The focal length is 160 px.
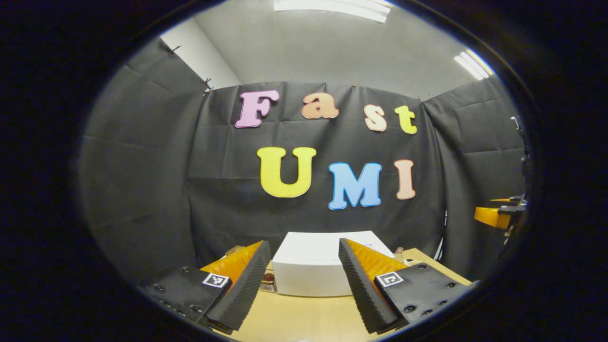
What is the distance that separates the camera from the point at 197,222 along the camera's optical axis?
2.440 feet

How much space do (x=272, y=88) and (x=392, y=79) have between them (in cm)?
199.6

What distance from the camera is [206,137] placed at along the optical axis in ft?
2.750

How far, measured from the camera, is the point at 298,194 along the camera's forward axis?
87.9cm

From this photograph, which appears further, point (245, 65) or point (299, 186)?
point (245, 65)

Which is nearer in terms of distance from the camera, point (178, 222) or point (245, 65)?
point (178, 222)

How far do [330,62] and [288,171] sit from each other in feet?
6.847

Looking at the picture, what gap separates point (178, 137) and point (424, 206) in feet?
5.860

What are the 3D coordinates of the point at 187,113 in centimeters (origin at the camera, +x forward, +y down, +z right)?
(72.1, -46.2, -77.8)

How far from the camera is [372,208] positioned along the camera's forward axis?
35.50 inches

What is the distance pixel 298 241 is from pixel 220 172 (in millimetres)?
631

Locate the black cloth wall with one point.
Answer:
(156,180)

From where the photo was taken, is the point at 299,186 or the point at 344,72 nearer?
the point at 299,186

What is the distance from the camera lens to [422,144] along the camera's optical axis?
961mm

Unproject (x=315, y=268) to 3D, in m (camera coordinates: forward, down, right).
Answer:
(0.415, 0.358, 0.039)

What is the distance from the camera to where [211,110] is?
88.9cm

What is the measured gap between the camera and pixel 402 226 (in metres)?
0.861

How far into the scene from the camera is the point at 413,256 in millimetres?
624
